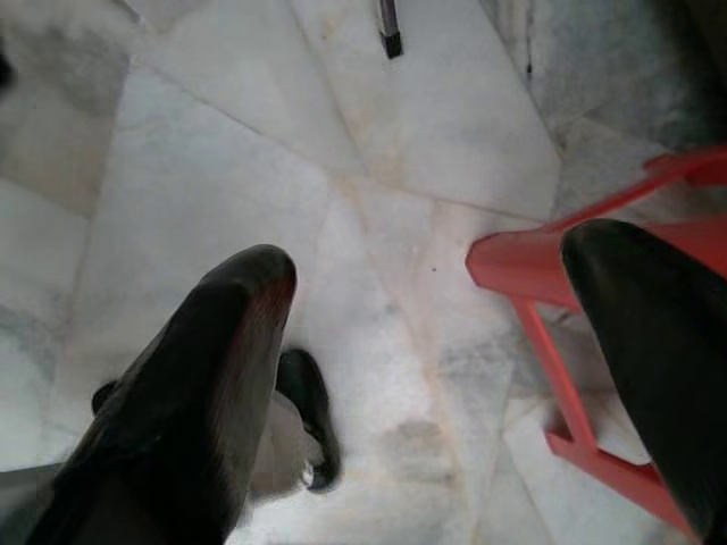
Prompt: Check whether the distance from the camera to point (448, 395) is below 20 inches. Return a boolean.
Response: False

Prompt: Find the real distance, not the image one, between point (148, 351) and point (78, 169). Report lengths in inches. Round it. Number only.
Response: 26

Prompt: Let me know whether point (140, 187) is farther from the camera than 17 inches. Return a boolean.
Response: True

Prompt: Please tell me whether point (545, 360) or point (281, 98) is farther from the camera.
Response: point (281, 98)

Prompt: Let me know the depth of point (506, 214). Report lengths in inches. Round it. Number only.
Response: 25

